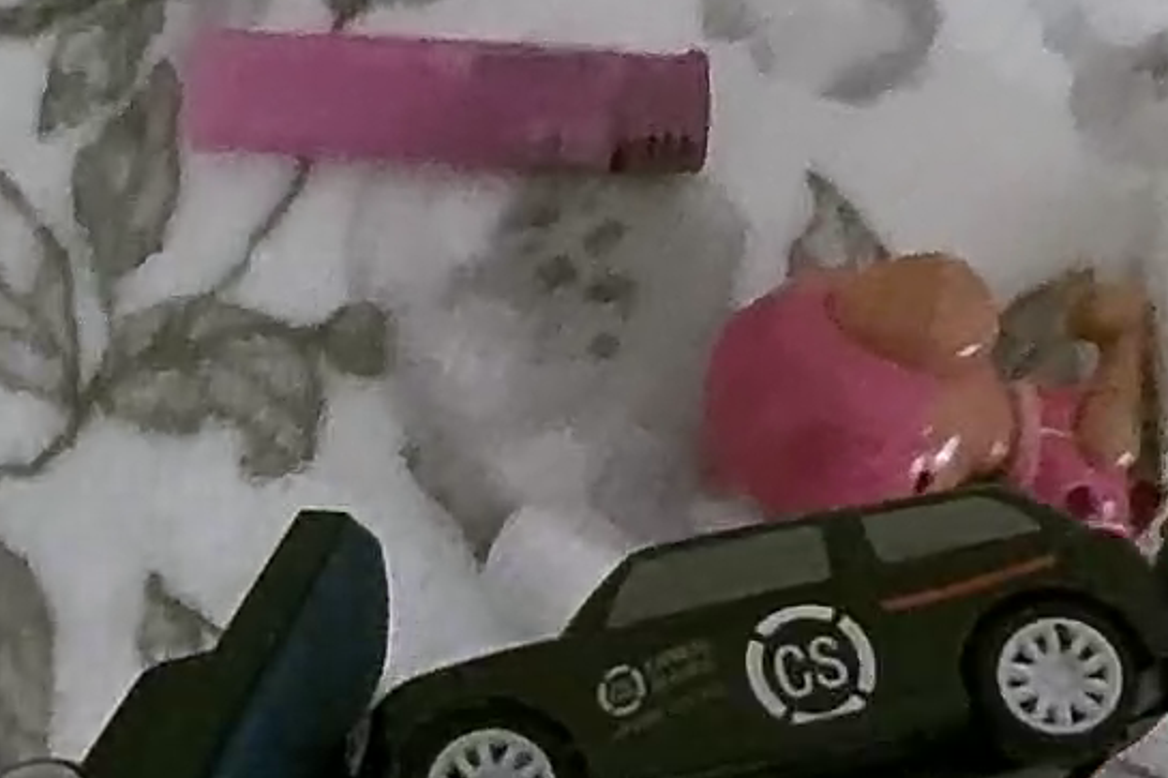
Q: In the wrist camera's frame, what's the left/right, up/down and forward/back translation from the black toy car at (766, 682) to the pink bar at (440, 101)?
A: left by 0.049 m, up by 0.051 m, forward by 0.100 m
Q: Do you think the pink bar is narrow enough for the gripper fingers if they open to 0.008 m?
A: no
